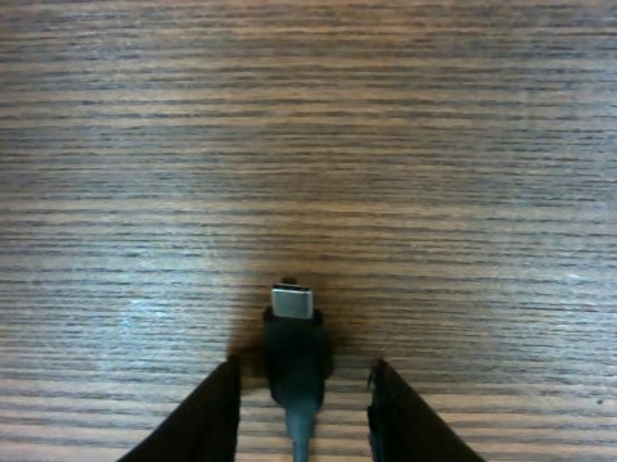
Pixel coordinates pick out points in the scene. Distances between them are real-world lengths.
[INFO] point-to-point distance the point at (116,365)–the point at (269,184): 59 millimeters
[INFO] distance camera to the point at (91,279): 88 millimeters
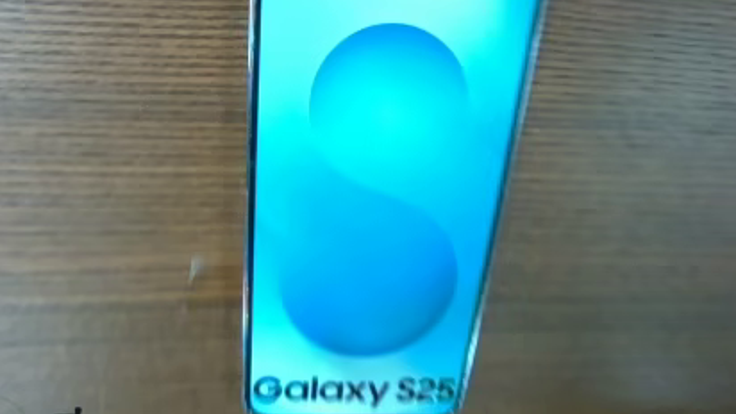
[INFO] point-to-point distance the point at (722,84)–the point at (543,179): 59 millimeters
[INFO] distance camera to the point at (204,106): 152 millimeters
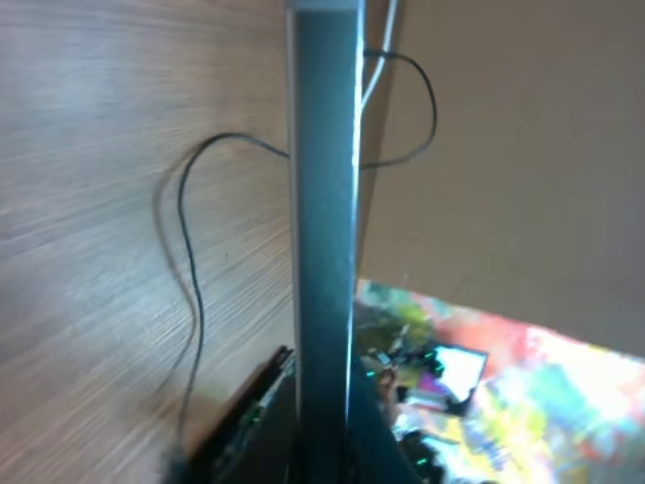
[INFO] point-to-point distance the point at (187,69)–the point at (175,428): 357 millimeters
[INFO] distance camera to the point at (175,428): 460 millimeters
